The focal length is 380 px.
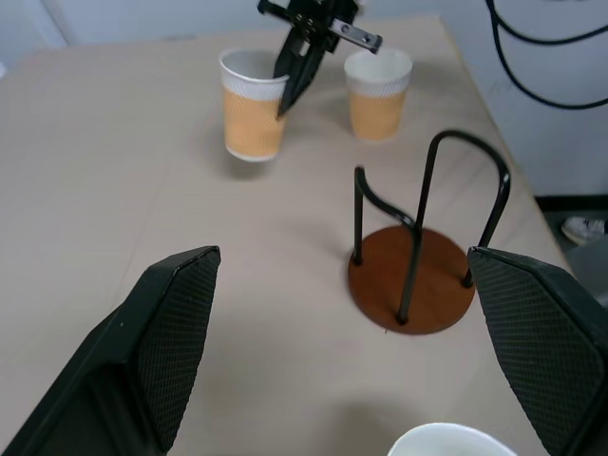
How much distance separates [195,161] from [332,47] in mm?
210

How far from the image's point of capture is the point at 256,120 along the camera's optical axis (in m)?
0.34

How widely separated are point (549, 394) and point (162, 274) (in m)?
0.08

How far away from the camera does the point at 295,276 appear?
1.082ft

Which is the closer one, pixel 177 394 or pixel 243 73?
pixel 177 394

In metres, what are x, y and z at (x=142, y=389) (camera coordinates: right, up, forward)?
(-0.027, -0.027, 0.061)

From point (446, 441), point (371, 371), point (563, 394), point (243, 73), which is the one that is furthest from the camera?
point (243, 73)

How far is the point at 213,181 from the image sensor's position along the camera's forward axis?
419 mm

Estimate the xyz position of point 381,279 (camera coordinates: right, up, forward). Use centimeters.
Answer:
(6.4, -4.2, 31.2)

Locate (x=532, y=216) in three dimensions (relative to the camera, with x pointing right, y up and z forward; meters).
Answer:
(0.212, 0.012, 0.344)

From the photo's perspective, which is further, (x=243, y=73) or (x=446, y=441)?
(x=243, y=73)

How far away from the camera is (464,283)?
29.7 centimetres

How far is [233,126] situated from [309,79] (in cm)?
8.5

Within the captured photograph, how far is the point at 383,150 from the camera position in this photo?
0.43 meters

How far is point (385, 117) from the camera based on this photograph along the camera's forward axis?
0.41 m

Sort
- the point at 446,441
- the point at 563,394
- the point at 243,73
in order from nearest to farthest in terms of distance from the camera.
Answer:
the point at 563,394, the point at 446,441, the point at 243,73

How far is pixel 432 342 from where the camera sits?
0.918ft

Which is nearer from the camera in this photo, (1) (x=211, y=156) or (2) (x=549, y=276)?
(2) (x=549, y=276)

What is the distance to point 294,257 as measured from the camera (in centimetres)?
34.2

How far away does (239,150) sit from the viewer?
36.7 cm

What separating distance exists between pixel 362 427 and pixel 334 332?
0.07 metres

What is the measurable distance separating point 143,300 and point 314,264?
27.1cm

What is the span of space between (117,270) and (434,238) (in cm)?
29.7
